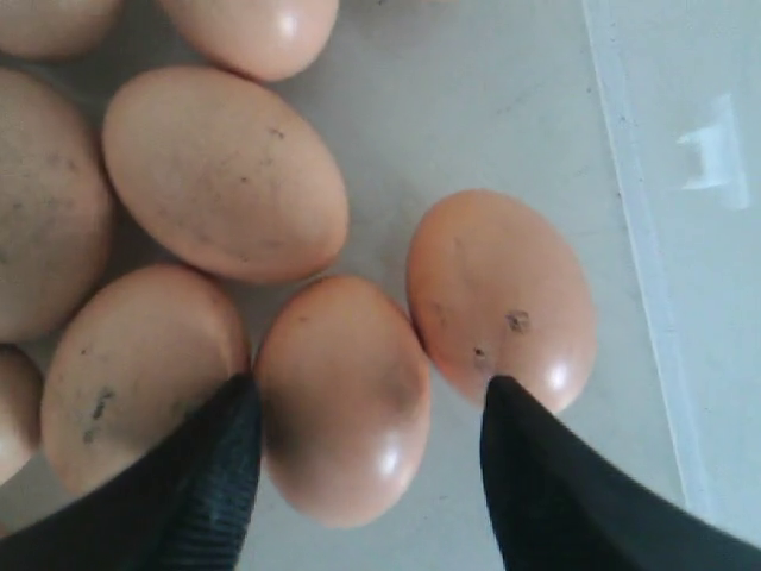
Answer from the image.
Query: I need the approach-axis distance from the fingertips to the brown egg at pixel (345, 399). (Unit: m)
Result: 0.005 metres
